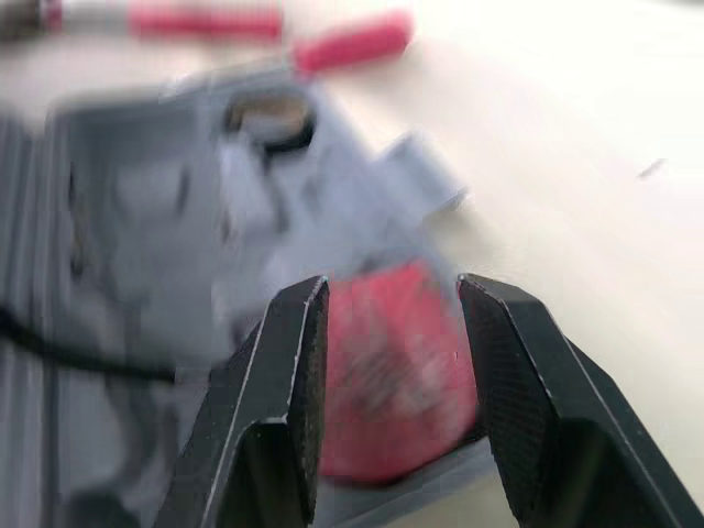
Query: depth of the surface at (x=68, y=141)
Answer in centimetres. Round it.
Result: 17
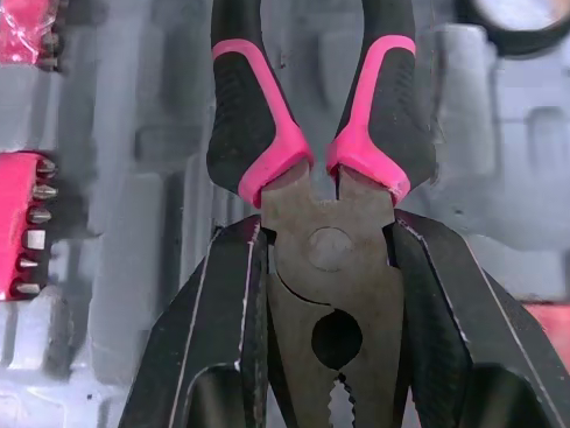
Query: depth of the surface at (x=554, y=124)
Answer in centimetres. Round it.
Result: 15
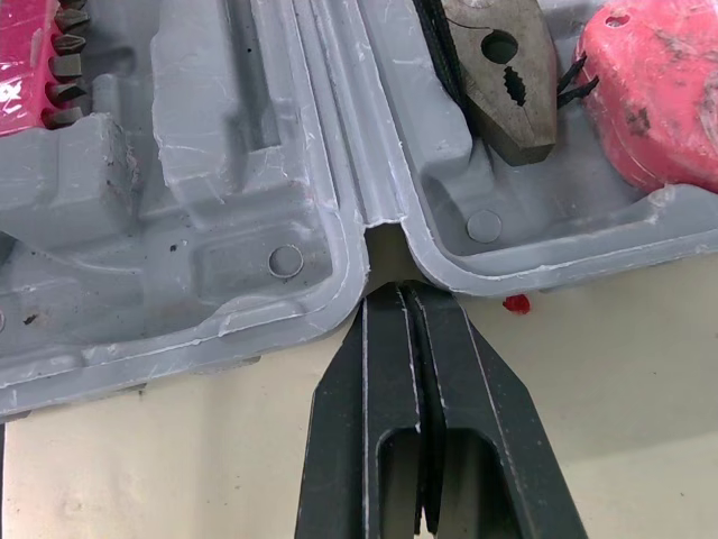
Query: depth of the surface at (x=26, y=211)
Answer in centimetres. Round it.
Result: 9
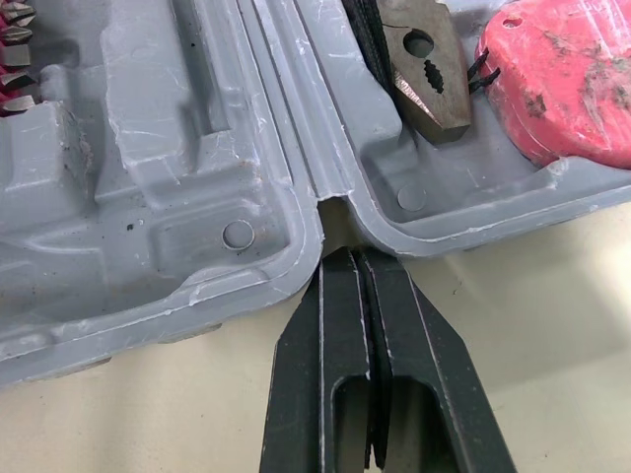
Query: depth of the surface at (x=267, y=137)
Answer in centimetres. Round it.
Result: 8
